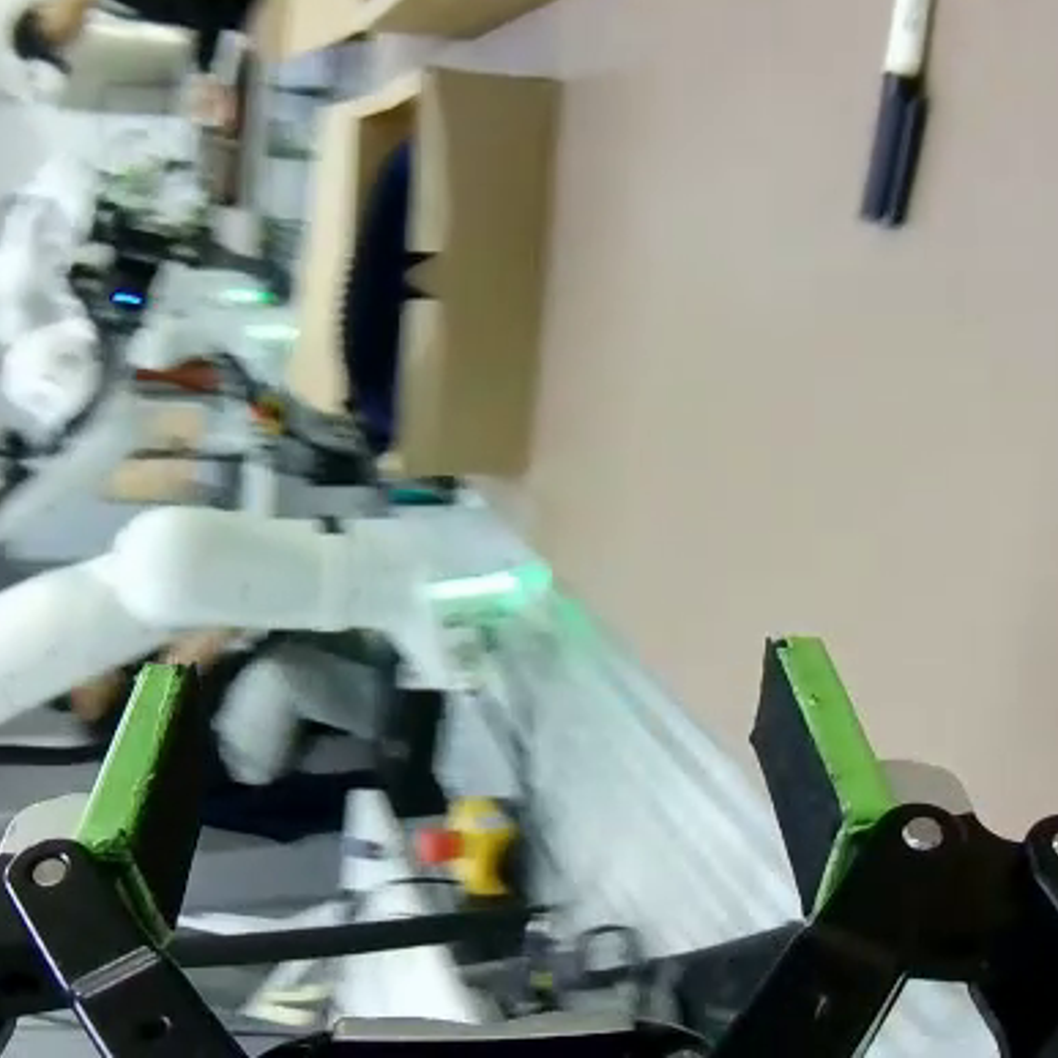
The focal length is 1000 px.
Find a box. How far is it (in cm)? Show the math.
Pixel: (485, 127)
Opposite edges: (403, 470), (441, 73)
Span in the image = sqrt((441 - 403)**2 + (470 - 73)**2) = 399 px
Actual span ~ 23.3 cm
Distance from the camera = focal length * actual span / span in the image = 1000 * 23.3 / 399 = 58.4 cm
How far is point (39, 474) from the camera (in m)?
1.053
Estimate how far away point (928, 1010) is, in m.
0.405
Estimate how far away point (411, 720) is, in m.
2.466
